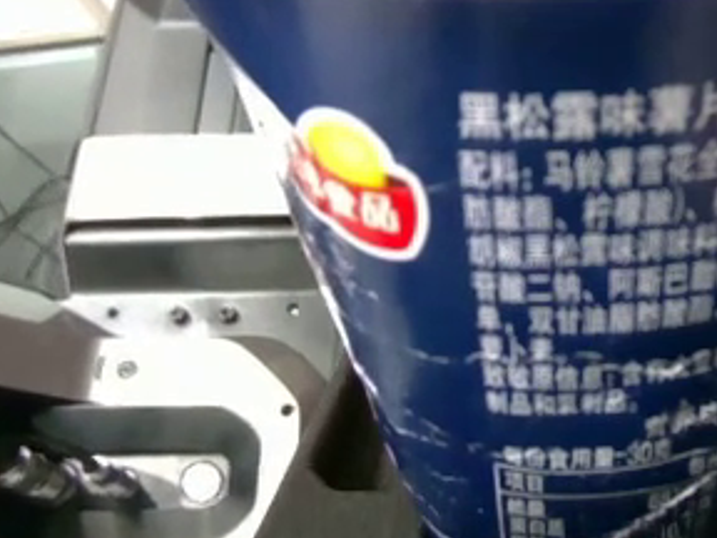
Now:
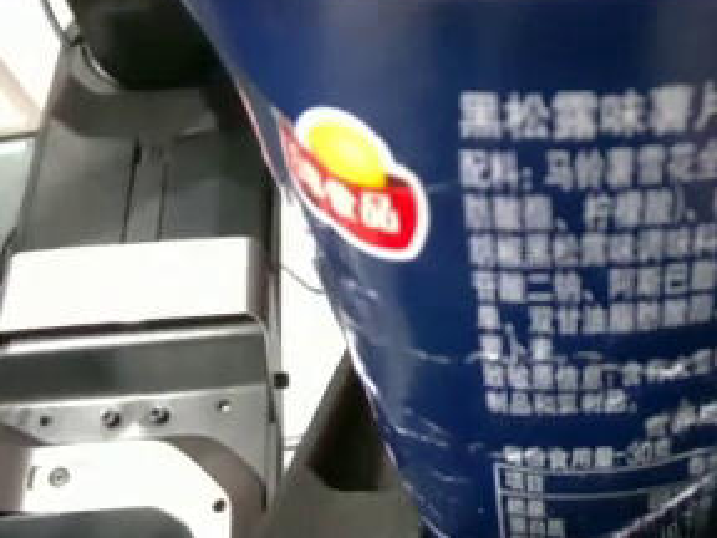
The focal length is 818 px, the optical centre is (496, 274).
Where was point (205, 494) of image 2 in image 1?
[272, 398]
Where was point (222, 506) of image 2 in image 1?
[290, 411]
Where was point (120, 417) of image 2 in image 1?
[189, 313]
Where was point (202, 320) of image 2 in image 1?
[271, 219]
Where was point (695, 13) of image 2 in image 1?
on the gripper
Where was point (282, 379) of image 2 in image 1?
hidden
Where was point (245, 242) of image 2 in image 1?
hidden
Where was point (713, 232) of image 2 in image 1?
on the gripper
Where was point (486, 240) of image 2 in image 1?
on the gripper
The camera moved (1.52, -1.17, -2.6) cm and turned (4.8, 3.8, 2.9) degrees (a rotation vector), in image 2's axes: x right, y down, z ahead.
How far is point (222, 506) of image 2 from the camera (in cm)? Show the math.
Match in image 1: (290, 411)
Lens distortion: small
With the camera's turn undone = (290, 411) rotated by (-4.8, -3.8, -2.9) degrees = (236, 498)
Shift in x = 236 - 222 = 14 px
Pixels from centre = 236 - 496 = -260 px
Depth = (focal length * move right - pixels from centre * move ahead) / shift = (818 * 1.52 - (-260) * (-2.6)) / 14 = (1243.36 - 676) / 14 = 567.36 / 14 = 40.5 cm
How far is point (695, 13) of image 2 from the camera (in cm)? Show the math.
Match in image 1: it moves with the camera, so can't triangulate
Estimated depth ≈ 4.0 cm
